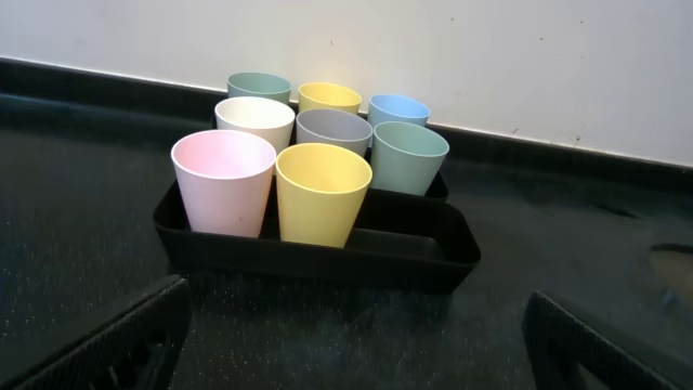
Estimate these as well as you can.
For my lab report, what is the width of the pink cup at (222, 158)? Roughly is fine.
6 centimetres.
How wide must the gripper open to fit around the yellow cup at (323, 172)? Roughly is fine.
6 centimetres.
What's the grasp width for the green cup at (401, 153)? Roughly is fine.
7 centimetres.
